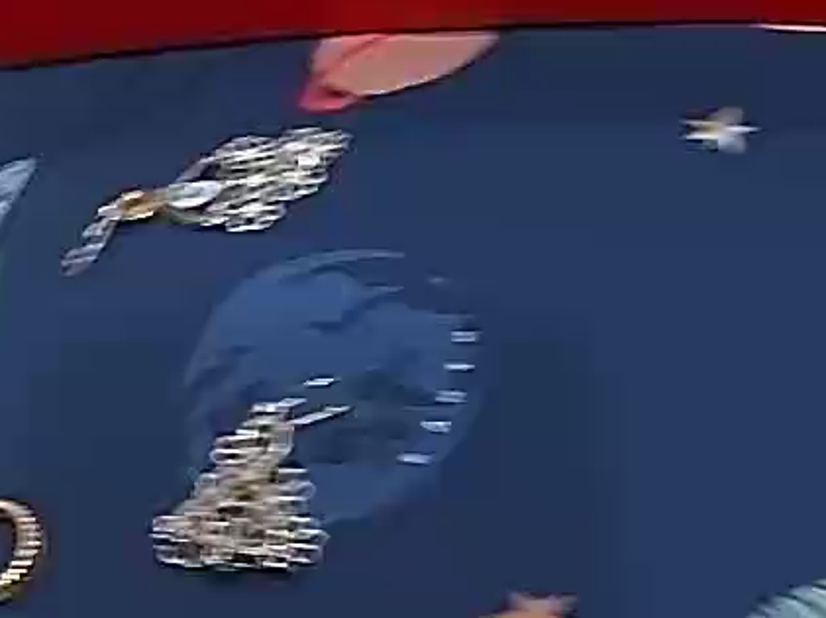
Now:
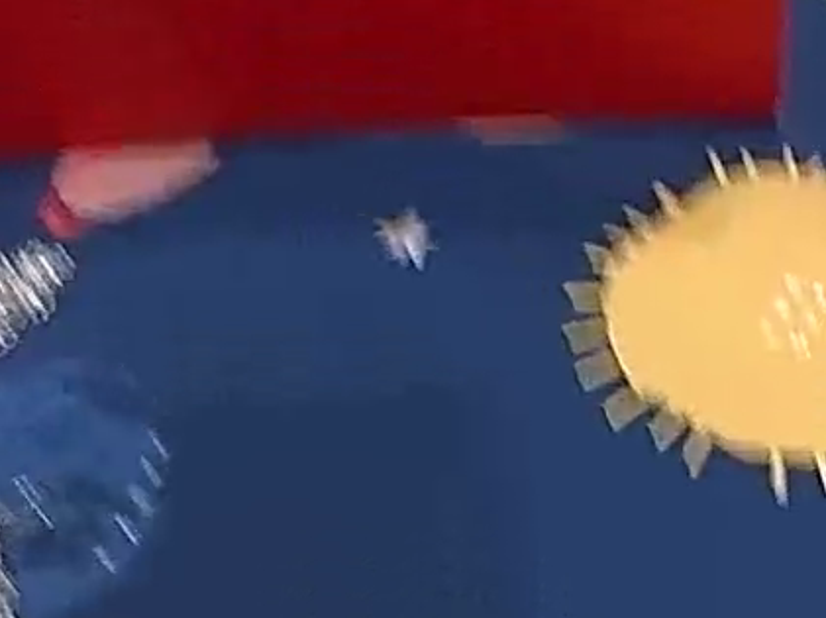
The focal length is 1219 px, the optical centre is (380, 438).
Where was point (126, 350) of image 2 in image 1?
[416, 236]
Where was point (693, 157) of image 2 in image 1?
out of view
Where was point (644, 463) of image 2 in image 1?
out of view
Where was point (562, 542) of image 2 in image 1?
out of view
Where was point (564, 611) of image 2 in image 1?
out of view
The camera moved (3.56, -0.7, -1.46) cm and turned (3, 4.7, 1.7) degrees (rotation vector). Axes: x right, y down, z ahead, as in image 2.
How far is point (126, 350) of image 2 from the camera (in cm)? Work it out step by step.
Same point in image 1: (416, 236)
Lens distortion: small
With the camera's turn undone = (416, 236) rotated by (-3, -4.7, -1.7) degrees = (311, 301)
Parallax in x = 311 - 126 = 185 px
Pixels from centre = 311 - 380 = -69 px
Depth = (focal length * move right - pixels from centre * move ahead) / parallax = (1219 * 3.56 - (-69) * (-1.46)) / 185 = (4339.64 - 100.74) / 185 = 4238.9 / 185 = 22.9 cm
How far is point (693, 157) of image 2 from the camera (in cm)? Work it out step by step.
Same point in image 1: out of view, so can't triangulate
Estimated depth ≈ 22.2 cm
